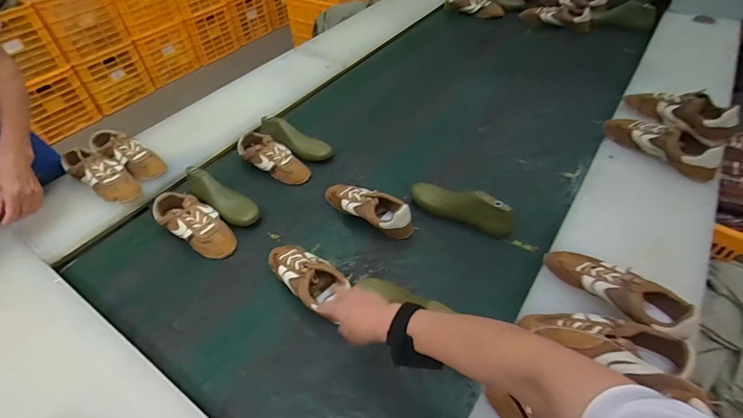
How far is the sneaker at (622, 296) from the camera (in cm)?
64.7
